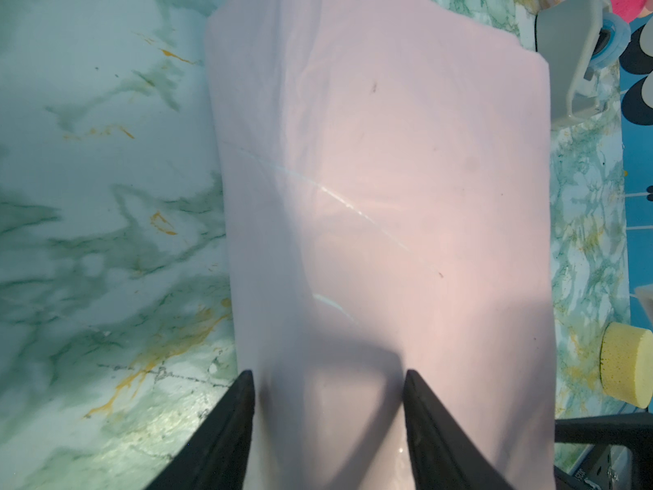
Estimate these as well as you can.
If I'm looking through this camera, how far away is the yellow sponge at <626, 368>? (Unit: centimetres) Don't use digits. thirty-eight centimetres
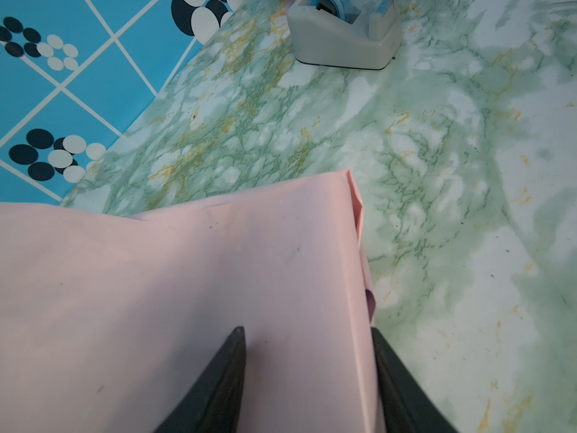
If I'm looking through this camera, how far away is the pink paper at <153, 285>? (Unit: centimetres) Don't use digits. thirteen centimetres
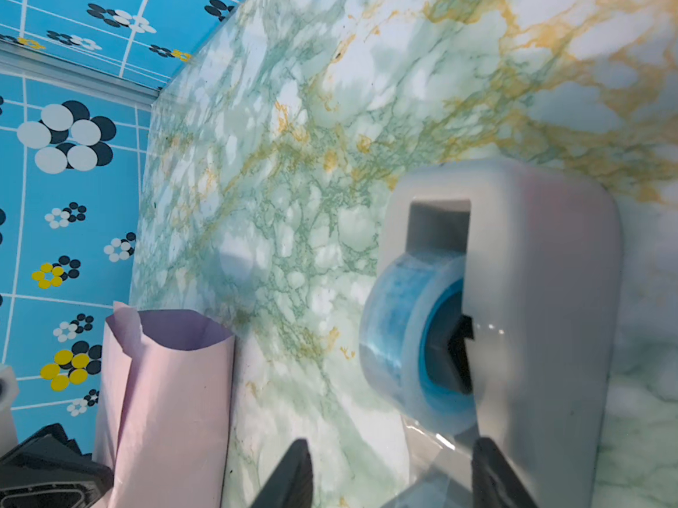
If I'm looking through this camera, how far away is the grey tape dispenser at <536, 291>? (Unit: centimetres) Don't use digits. nine centimetres
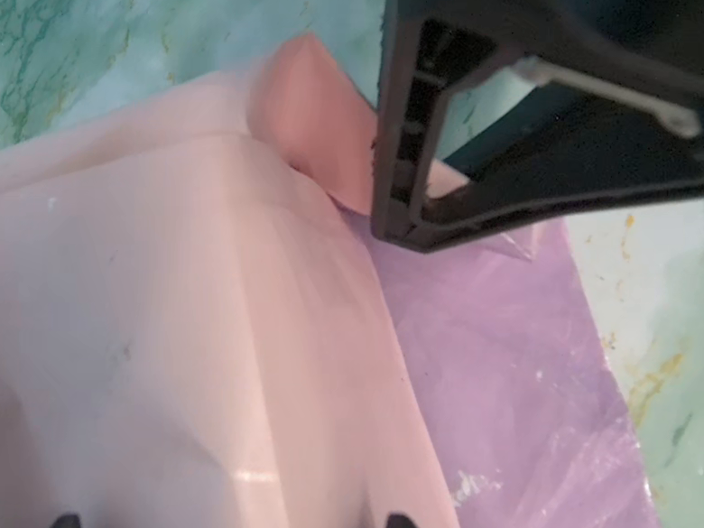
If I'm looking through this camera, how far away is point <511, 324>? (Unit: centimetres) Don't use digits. sixteen centimetres
